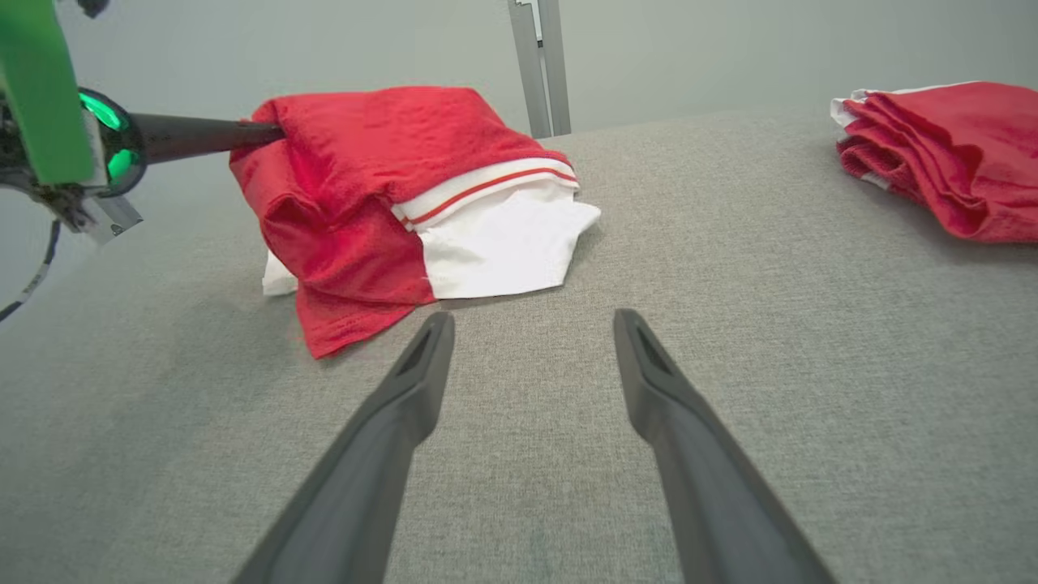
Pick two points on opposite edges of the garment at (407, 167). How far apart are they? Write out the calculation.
Real size ≈ 14.6 cm
Edges: (384, 90), (447, 297)
Size in the image = √((447 − 384)² + (297 − 90)²) = 216 px
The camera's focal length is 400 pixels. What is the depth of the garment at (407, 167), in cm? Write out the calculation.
Distance = focal length × real size ÷ size in the image = 400 × 14.6 ÷ 216 = 27.0 cm
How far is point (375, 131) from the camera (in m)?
0.254
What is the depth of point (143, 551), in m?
0.196
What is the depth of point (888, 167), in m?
0.248
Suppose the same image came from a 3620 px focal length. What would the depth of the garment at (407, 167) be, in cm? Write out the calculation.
Distance = focal length × real size ÷ size in the image = 3620 × 14.6 ÷ 216 = 244.7 cm
